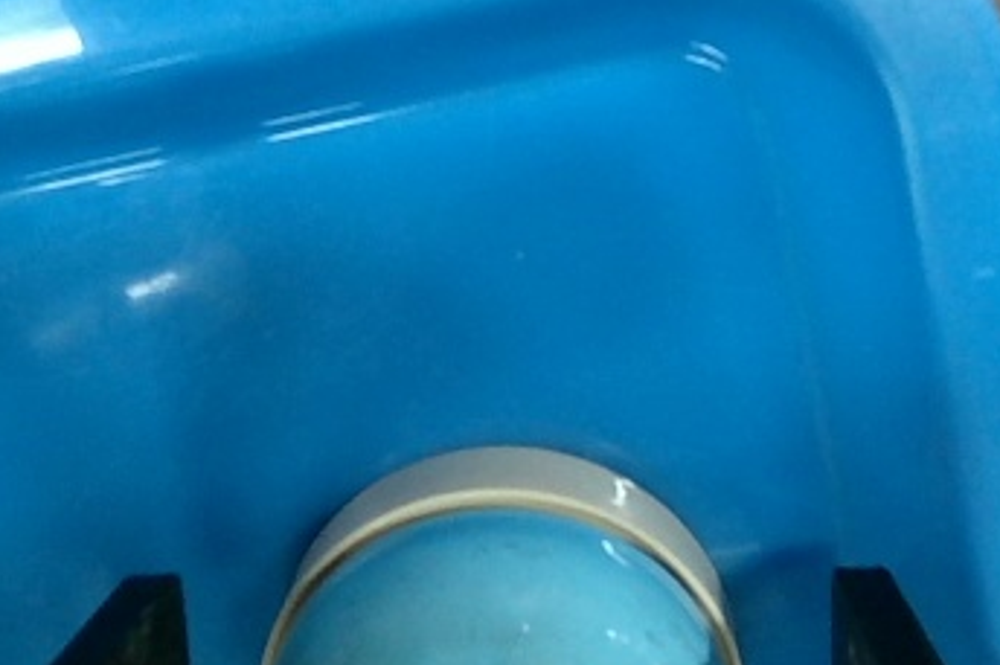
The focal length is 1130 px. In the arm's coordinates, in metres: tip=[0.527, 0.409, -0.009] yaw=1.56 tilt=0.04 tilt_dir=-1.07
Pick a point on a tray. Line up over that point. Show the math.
Tray: at (617, 149)
Going straight down, the gripper lands at: (508, 593)
Offset right in the image ~ 0.016 m
Offset up in the image ~ 0.066 m
Image right, in the arm's axes = (cos(yaw), sin(yaw)) = (cos(1.56), sin(1.56)) = (0.011, 1.000)
Image up, in the arm's axes = (-sin(yaw), cos(yaw)) = (-1.000, 0.011)
Move = offset right * image right + offset up * image up = 0.016 * (0.011, 1.000) + 0.066 * (-1.000, 0.011) = (-0.066, 0.017) m
Target = tip + move = (0.527, 0.409) + (-0.066, 0.017) = (0.461, 0.426) m
Length of the move = sqrt((-0.066)**2 + 0.017**2) = 0.068 m
Already lined up (within 0.02 m)? 0.068 >= 0.02, so no
